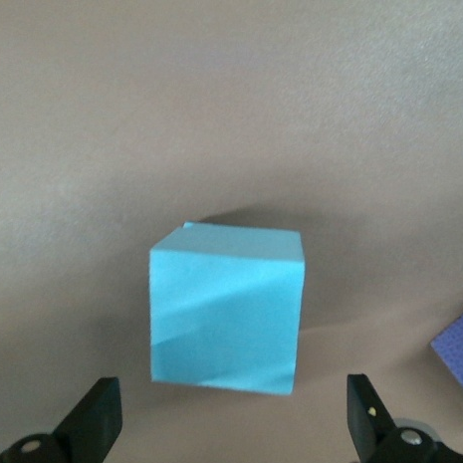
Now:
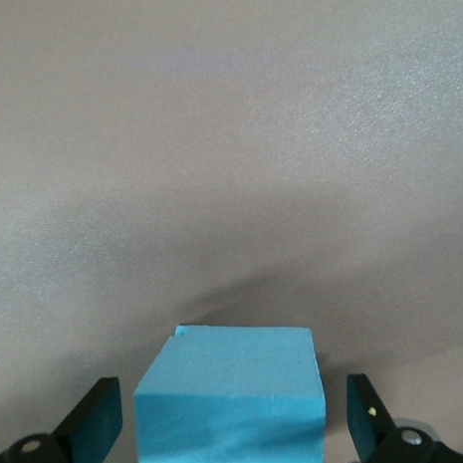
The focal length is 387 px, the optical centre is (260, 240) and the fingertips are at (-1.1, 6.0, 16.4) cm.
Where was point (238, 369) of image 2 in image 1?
[236, 246]
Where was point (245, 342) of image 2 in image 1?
[243, 234]
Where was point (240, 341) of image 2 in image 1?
[239, 233]
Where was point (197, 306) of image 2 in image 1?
[203, 209]
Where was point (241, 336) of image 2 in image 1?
[240, 231]
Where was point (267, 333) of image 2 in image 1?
[262, 231]
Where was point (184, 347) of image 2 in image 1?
[191, 233]
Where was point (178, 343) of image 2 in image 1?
[186, 231]
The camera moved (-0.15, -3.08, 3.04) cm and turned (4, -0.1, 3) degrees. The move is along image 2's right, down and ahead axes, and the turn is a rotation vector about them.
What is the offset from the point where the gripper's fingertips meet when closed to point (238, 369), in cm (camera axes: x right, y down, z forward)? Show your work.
Match in image 1: (236, 246)
Lens distortion: small
Without the rotation = (236, 246) rotated by (-4, 0.1, -3) degrees = (238, 274)
Shift in y = 274 − 369 = -95 px
Pixels from centre = 274 − 240 = 34 px
Depth = (focal length × move down − pixels from centre × move ahead) / shift = (387 × (-3.08) − 34 × 3.04) / (-95) = (-1191.96 − 103.36) / (-95) = -1295.32 / (-95) = 13.6 cm
Right of the camera = (x − centre x) × depth / focal length = (238 − 260) × 13.6 / 387 = -0.8 cm
Down from the camera = (y − centre y) × depth / focal length = (369 − 240) × 13.6 / 387 = 4.5 cm
Offset = (right, down, depth) − fingertips = (-0.8, 4.5, 13.6) − (-1.1, 6.0, 16.4) = (0.3, -1.5, -2.8) cm
Would closing now pinch that exact spot? maybe
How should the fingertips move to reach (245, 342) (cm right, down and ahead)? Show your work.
Match in image 1: (243, 234)
Lens distortion: small
Without the rotation = (243, 234) rotated by (-4, 0.1, -3) degrees = (244, 262)
Shift in y = 262 − 342 = -80 px
Pixels from centre = 262 − 240 = 22 px
Depth = (focal length × move down − pixels from centre × move ahead) / shift = (387 × (-3.08) − 22 × 3.04) / (-80) = (-1191.96 − 66.88) / (-80) = -1258.84 / (-80) = 15.7 cm
Right of the camera = (x − centre x) × depth / focal length = (245 − 260) × 15.7 / 387 = -0.6 cm
Down from the camera = (y − centre y) × depth / focal length = (342 − 240) × 15.7 / 387 = 4.1 cm
Offset = (right, down, depth) − fingertips = (-0.6, 4.1, 15.7) − (-1.1, 6.0, 16.4) = (0.5, -1.9, -0.7) cm
Would closing now pinch that exact spot? no
